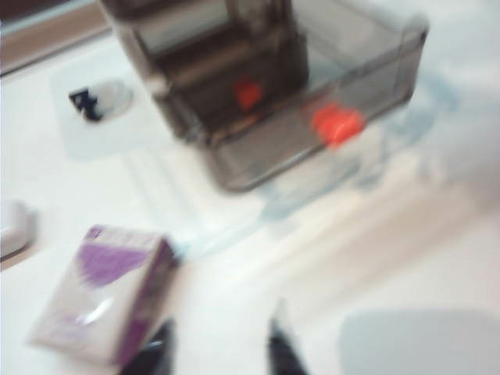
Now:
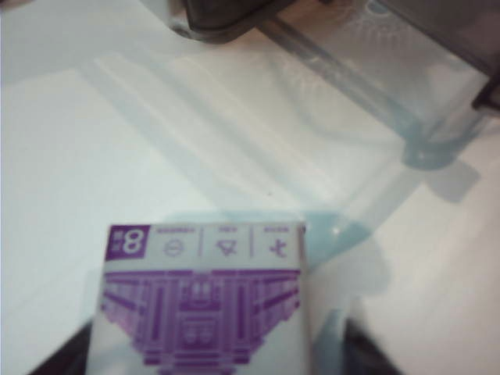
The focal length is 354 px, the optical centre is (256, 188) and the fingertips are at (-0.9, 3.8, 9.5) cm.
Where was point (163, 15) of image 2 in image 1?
[169, 129]
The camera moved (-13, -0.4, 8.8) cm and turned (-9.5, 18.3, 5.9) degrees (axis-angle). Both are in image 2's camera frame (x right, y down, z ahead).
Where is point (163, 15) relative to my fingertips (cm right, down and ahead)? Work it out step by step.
In image 1: (169, 129)
Lens distortion: small
Corrected for the turn = (169, 129) rotated by (9.5, -18.3, -5.9) degrees = (16, 70)
Shift in x = 16 - 163 = -147 px
Pixels from centre = 16 - 256 = -240 px
Depth = (focal length × move right - pixels from centre × move ahead) / shift = (354 × (-13) - (-240) × 8.8) / (-147) = (-4602 - (-2112)) / (-147) = -2490 / (-147) = 16.9 cm
Right of the camera = (x - centre x) × depth / focal length = (163 - 256) × 16.9 / 354 = -4.4 cm
Down from the camera = (y - centre y) × depth / focal length = (15 - 188) × 16.9 / 354 = -8.3 cm
Offset = (right, down, depth) - fingertips = (-4.4, -8.3, 16.9) - (-0.9, 3.8, 9.5) = (-3.5, -12.1, 7.4) cm
Between the fingers? no
